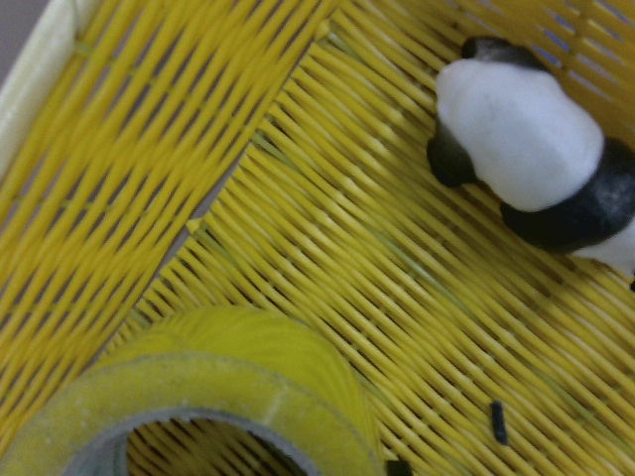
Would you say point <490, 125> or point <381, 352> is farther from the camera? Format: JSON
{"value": "point <381, 352>"}
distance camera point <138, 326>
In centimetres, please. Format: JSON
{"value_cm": 18.4}
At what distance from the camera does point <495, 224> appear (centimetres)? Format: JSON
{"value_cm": 15.3}
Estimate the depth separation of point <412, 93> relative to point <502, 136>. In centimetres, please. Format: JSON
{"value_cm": 3.8}
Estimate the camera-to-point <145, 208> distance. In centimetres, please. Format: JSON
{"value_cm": 15.9}
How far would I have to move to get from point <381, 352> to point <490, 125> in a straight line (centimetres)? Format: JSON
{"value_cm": 8.9}
